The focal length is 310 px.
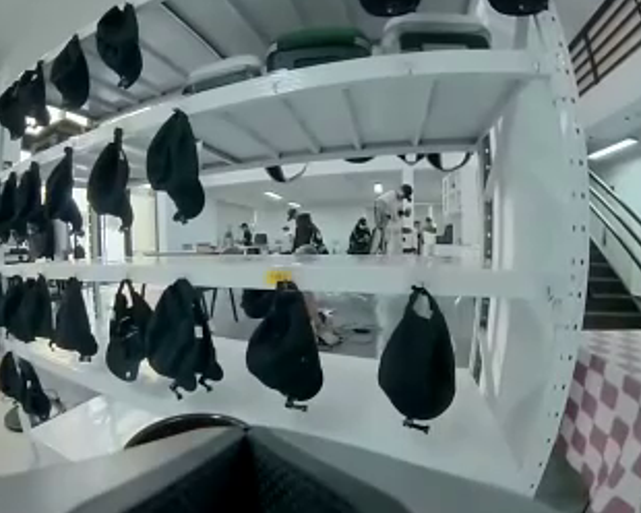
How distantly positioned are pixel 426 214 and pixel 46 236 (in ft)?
17.640

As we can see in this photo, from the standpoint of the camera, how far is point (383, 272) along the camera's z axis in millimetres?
602

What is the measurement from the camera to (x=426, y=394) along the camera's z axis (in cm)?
53.7

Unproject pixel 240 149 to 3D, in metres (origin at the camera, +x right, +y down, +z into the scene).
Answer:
(-0.292, -0.411, 1.136)

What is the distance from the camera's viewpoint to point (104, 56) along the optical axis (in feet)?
2.243

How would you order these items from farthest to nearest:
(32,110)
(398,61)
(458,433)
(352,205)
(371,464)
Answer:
1. (352,205)
2. (32,110)
3. (458,433)
4. (398,61)
5. (371,464)

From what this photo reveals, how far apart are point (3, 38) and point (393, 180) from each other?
5.464 meters

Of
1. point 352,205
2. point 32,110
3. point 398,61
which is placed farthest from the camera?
point 352,205

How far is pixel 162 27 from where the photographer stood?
2.870 feet

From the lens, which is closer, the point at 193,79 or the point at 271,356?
the point at 271,356

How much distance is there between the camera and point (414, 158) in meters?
1.233

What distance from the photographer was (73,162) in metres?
0.826

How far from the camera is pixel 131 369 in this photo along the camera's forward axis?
0.716 m

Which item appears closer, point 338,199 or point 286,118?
point 286,118

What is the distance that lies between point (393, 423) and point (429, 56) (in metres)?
0.834

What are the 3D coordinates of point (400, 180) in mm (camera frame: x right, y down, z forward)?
(1371, -1282, 5346)

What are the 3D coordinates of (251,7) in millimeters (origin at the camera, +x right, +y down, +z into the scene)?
(-195, -845, 888)

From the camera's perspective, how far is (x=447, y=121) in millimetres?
899

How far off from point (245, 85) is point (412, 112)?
0.460 meters

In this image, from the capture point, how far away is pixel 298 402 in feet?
2.223

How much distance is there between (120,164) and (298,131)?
1.800 feet

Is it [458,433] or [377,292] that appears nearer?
[377,292]

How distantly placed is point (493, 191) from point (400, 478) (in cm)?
118.8
